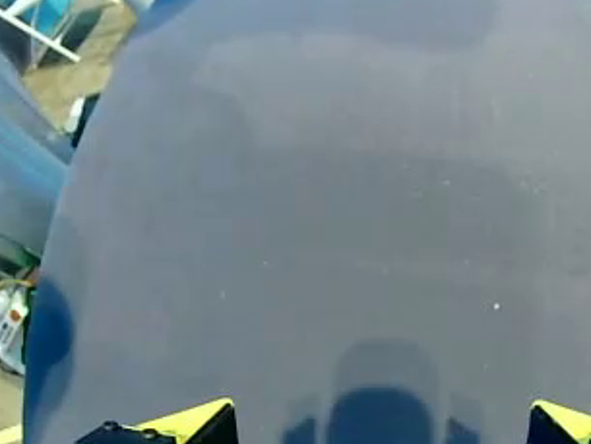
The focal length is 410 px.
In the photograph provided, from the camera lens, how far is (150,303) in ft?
0.989

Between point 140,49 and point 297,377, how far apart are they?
39.0cm

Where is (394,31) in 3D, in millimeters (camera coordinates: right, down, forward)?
(85, -182, 349)

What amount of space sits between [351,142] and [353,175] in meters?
0.029

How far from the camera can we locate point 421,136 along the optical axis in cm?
30.1

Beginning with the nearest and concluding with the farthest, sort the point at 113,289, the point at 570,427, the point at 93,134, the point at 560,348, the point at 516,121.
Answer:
1. the point at 570,427
2. the point at 560,348
3. the point at 516,121
4. the point at 113,289
5. the point at 93,134

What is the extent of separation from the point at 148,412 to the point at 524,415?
0.269 m

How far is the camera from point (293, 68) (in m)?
0.354

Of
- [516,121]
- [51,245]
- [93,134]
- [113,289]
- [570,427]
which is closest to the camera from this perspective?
[570,427]

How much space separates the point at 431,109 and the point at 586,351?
0.221m

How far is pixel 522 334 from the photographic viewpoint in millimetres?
231

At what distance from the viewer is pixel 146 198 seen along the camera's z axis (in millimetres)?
338

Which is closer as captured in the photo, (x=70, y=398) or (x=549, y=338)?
(x=549, y=338)

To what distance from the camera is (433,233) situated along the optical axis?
27.1 cm

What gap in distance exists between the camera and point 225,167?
0.329 m

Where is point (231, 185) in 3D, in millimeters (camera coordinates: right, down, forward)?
(-51, -29, 321)

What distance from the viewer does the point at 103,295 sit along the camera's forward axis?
31.5 cm

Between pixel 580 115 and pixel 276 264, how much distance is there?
28.1cm

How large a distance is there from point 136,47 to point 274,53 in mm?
184

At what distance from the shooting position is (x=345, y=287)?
0.889ft

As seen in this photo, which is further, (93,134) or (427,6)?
(93,134)

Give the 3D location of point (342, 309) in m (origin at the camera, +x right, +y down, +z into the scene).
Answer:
(0.030, 0.058, 0.266)

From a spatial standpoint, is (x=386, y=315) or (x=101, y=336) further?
(x=101, y=336)
